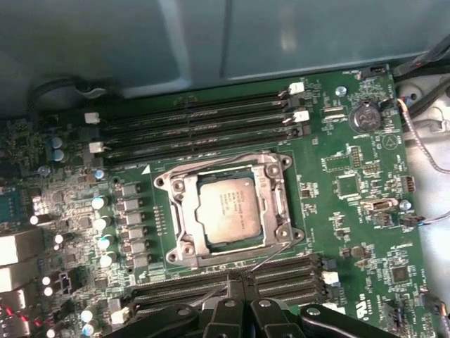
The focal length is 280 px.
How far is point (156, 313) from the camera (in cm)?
10.2
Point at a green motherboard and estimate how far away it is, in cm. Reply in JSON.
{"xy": [164, 193], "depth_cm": 20.5}
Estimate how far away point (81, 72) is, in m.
0.159
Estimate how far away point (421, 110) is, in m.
0.229
